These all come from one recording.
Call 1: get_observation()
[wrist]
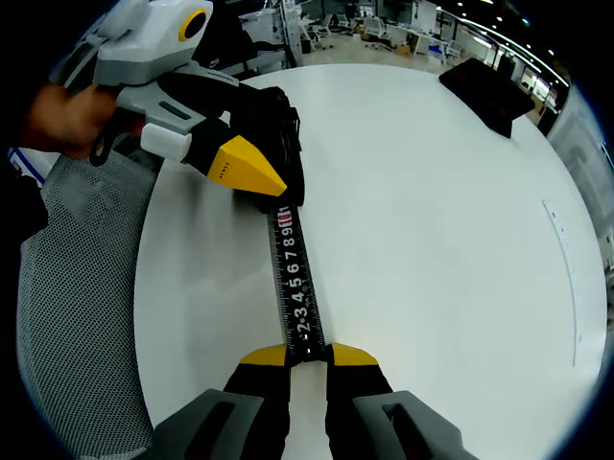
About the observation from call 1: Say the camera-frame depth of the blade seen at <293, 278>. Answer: 122 mm
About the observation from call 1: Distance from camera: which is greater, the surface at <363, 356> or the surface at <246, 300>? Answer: the surface at <246, 300>
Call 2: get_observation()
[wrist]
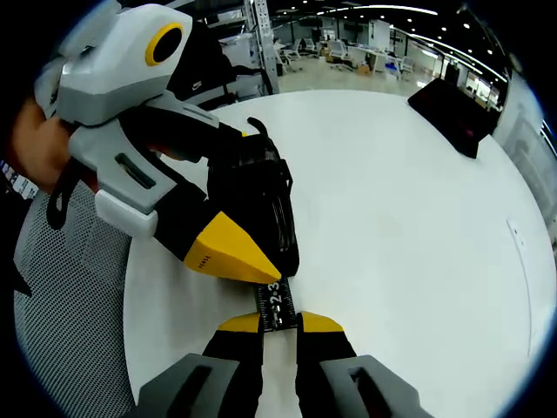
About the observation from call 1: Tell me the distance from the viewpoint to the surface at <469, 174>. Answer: 172 mm
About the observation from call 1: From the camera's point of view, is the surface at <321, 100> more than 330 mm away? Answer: nope
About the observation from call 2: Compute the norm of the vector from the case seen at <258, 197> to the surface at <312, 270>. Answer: 85 mm
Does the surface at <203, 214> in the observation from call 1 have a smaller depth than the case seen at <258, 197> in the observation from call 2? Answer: nope
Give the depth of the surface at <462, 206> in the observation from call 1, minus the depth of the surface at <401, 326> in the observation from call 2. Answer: 50 mm
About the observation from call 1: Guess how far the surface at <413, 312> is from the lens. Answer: 129 mm
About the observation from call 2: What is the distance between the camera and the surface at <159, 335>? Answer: 122 mm
